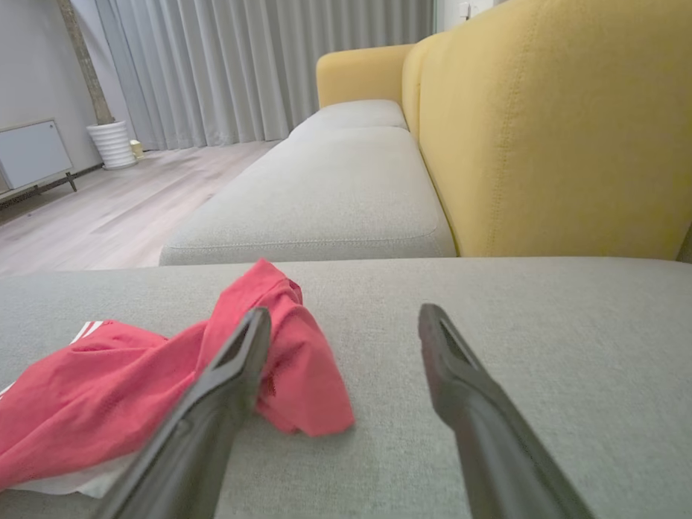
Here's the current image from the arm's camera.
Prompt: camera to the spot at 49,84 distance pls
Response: 285.6 cm

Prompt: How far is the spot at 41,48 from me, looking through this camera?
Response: 279.7 cm

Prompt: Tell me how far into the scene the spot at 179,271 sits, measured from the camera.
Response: 50.6 cm

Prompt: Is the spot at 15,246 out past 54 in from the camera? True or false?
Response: true

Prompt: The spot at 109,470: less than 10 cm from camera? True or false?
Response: false

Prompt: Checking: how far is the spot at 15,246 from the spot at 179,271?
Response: 190.7 cm

